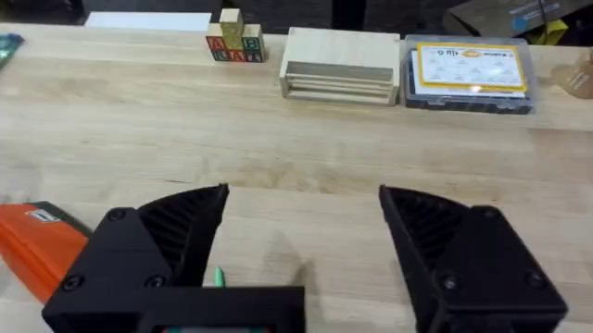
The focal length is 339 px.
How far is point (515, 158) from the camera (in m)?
0.502
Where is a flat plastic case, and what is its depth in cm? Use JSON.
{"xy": [473, 68], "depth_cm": 53.6}
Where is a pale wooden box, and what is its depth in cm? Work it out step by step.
Location: (343, 64)
Opposite edges: (282, 62), (398, 70)
Apparent size = √((398 − 282)² + (70 − 62)²) = 116 px
Real size ≈ 18.3 cm
Distance from the camera = focal length × real size / apparent size = 339 × 18.3 / 116 = 53.5 cm
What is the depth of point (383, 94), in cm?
55.2
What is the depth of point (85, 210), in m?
0.496
